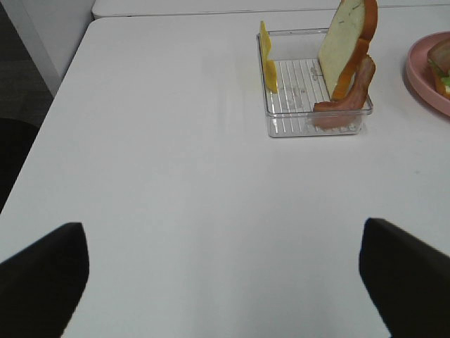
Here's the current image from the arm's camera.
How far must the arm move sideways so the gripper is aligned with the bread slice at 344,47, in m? Roughly 0.17 meters to the right for the bread slice at 344,47.
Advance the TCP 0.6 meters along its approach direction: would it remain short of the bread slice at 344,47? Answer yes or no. no
